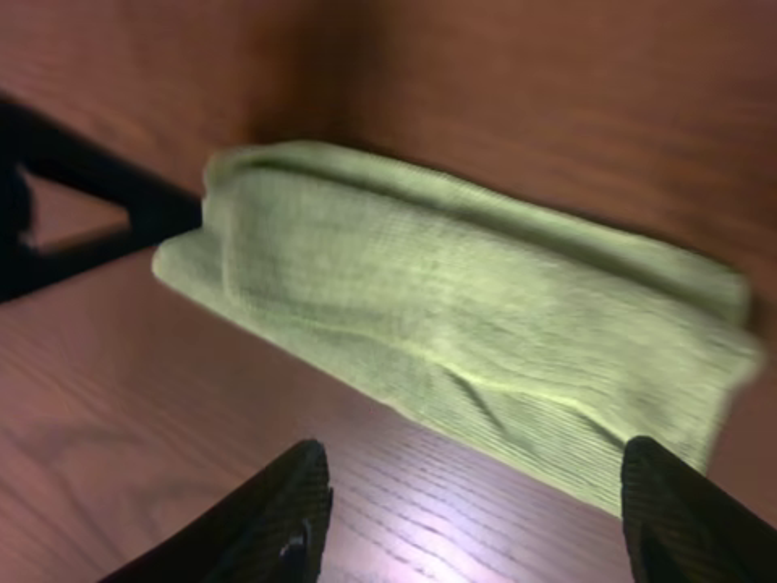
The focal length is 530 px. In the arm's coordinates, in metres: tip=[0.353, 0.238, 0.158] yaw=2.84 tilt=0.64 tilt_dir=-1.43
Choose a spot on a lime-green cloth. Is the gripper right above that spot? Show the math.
Lime-green cloth: at (528, 324)
Where the gripper would land: (573, 408)
Offset right in the image ~ -0.020 m
Offset up in the image ~ 0.040 m
Image right, in the arm's axes = (cos(yaw), sin(yaw)) = (cos(2.84), sin(2.84)) = (-0.955, 0.297)
Image up, in the arm's axes = (-sin(yaw), cos(yaw)) = (-0.297, -0.955)
Move = offset right * image right + offset up * image up = -0.020 * (-0.955, 0.297) + 0.040 * (-0.297, -0.955) = (0.007, -0.044) m
Goal = tip + move = (0.353, 0.238) + (0.007, -0.044) = (0.360, 0.194) m
Distance to move = sqrt(0.007**2 + (-0.044)**2) = 0.045 m
Lined up (within 0.02 m)? 0.045 >= 0.02, so no
